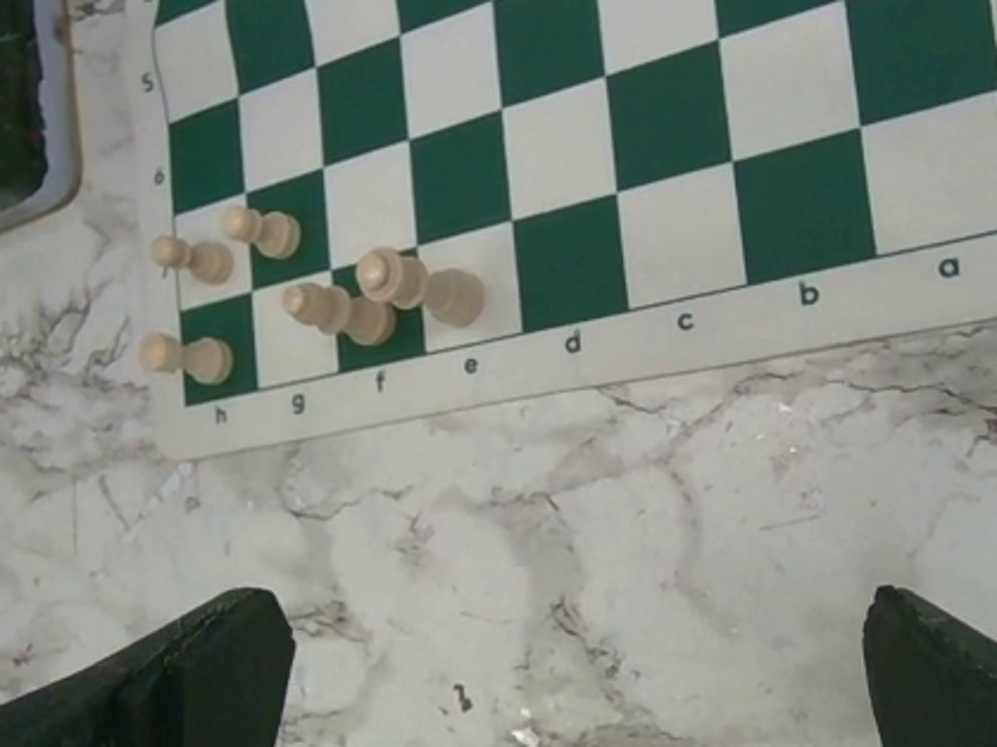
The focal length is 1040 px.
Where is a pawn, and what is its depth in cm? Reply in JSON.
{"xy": [205, 360], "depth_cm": 37.8}
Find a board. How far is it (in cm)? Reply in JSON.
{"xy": [703, 115], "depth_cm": 30.2}
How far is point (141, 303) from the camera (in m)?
0.40
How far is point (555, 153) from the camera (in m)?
0.32
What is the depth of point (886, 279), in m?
0.28
